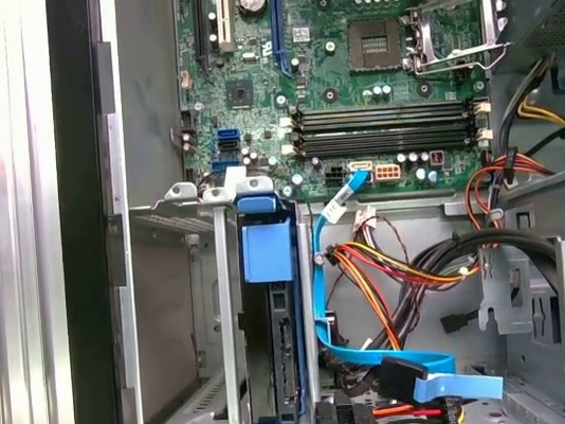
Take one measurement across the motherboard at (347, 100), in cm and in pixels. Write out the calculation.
Physical span ≈ 24.3 cm
Endpoints: (180, 100), (486, 100)
Apparent span = 486 - 180 = 306 px
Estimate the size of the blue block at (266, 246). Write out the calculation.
Physical span ≈ 2.6 cm
Endpoints: (265, 225), (269, 282)
Apparent span = √((269 - 265)² + (282 - 225)²) = 57 px
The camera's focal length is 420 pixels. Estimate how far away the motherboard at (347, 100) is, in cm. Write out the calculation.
Depth = focal length × physical span / apparent span = 420 × 24.3 / 306 = 33.4 cm
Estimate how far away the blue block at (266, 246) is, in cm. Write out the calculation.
Depth = focal length × physical span / apparent span = 420 × 2.6 / 57 = 19.2 cm
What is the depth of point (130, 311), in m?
0.185
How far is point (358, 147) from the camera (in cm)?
33.1
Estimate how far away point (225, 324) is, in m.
0.197
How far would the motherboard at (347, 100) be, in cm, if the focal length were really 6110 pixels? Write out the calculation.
Depth = focal length × physical span / apparent span = 6110 × 24.3 / 306 = 485.2 cm
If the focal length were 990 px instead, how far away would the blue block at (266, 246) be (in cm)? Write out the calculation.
Depth = focal length × physical span / apparent span = 990 × 2.6 / 57 = 45.2 cm
